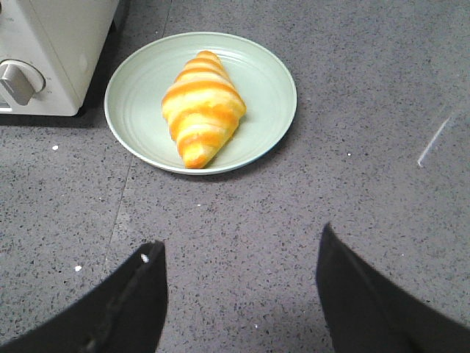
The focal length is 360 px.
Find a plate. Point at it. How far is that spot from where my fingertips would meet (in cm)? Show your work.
Where the fingertips would meet: at (241, 267), depth ≈ 11.7 cm
Plate: at (139, 84), depth ≈ 40.3 cm
Ahead = object depth - fingertip depth = 40.3 - 11.7 = 28.6 cm
Right of the fingertips ≈ -10.6 cm
Down from the fingertips ≈ -12.5 cm
Straight-line distance = √(ahead² + right² + down²) = √(28.6² + (-10.6)² + (-12.5)²) = 33.0 cm
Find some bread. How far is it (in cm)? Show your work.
Pixel: (203, 106)
Edges: (168, 128), (236, 90)
Size in the image = √((236 - 168)² + (128 - 90)²) = 78 px
Actual size ≈ 7.4 cm
Distance = focal length × actual size / size in the image = 360 × 7.4 / 78 = 34.2 cm
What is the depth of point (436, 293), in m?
0.292
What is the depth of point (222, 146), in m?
0.351
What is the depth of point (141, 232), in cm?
31.9
